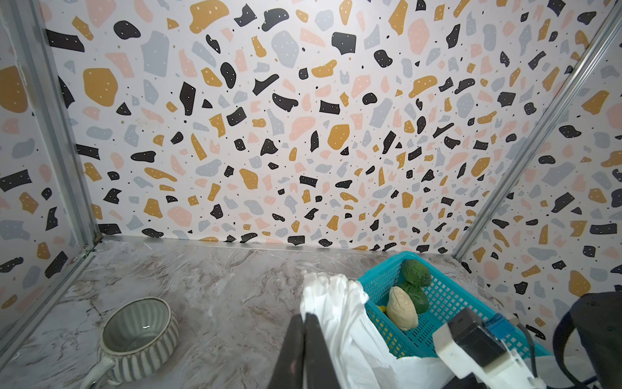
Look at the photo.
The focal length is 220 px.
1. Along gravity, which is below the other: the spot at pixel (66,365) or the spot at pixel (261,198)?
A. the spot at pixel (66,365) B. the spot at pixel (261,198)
A
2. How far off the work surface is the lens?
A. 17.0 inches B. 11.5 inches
A
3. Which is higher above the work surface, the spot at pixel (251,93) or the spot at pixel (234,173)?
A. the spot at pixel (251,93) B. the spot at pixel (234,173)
A
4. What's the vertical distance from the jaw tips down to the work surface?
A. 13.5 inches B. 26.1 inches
A
